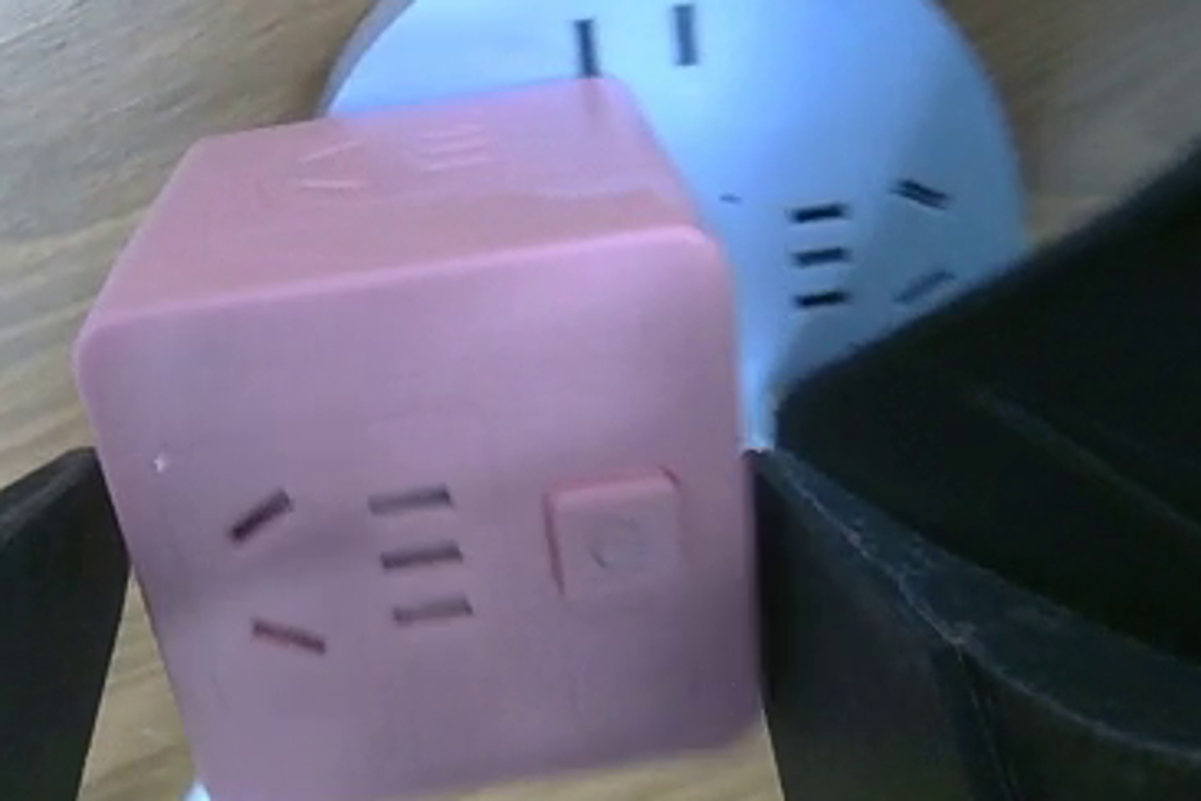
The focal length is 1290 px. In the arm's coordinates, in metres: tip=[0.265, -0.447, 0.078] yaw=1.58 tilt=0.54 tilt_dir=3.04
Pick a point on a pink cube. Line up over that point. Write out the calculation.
Pink cube: pixel (401, 356)
Going straight down, the gripper lands at: (431, 473)
Offset right in the picture ≈ -0.003 m
Offset up in the picture ≈ 0.026 m
Picture right, in the arm's axes = (cos(yaw), sin(yaw)) = (cos(1.58), sin(1.58)) = (-0.009, 1.000)
Picture up, in the arm's axes = (-sin(yaw), cos(yaw)) = (-1.000, -0.009)
Move = offset right · picture right + offset up · picture up = -0.003 · (-0.009, 1.000) + 0.026 · (-1.000, -0.009) = (-0.026, -0.003) m
New position = tip + move = (0.265, -0.447) + (-0.026, -0.003) = (0.239, -0.450) m
Length of the move = √((-0.026)² + (-0.003)²) = 0.026 m
Lined up before moving (within 0.02 m)? 0.026 ≥ 0.02, so no
